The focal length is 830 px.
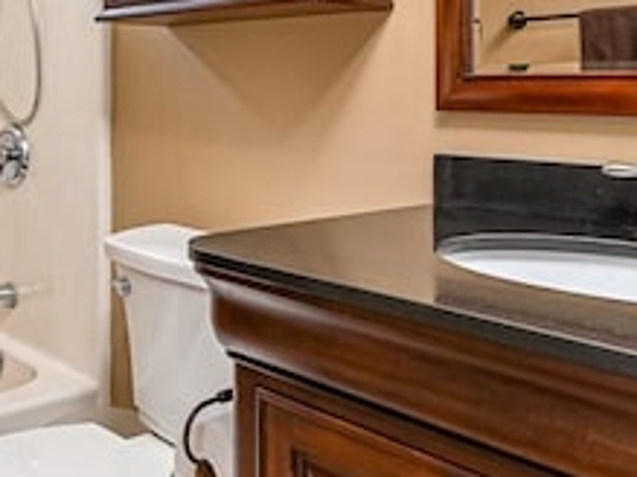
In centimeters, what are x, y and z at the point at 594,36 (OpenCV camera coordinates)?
(36, -28, 124)

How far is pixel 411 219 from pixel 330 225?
0.47ft

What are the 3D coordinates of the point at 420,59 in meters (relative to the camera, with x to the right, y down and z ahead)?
(0.15, -0.29, 1.39)

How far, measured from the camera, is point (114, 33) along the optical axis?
188 centimetres

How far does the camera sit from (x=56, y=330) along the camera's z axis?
6.77ft

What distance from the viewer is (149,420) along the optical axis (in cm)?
151

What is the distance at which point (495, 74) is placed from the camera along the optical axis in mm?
1306

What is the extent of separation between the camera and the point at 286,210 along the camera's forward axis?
1608mm

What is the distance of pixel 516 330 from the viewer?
2.29 ft

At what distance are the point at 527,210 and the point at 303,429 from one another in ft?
1.83

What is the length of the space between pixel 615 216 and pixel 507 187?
0.15 metres

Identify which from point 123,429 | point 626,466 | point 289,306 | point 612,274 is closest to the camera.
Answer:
point 626,466

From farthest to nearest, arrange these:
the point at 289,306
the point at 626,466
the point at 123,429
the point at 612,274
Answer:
the point at 123,429 → the point at 612,274 → the point at 289,306 → the point at 626,466

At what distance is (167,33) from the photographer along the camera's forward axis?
176cm

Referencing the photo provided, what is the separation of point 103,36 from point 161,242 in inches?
25.5

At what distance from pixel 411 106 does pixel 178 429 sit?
0.67 m

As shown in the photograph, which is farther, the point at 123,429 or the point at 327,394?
the point at 123,429

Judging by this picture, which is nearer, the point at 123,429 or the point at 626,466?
the point at 626,466

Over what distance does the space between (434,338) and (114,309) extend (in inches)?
52.1

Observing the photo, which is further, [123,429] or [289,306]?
[123,429]

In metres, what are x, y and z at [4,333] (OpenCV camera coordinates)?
(-0.88, 0.27, 2.24)

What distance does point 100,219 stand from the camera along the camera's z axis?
194 cm

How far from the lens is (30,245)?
7.02 feet
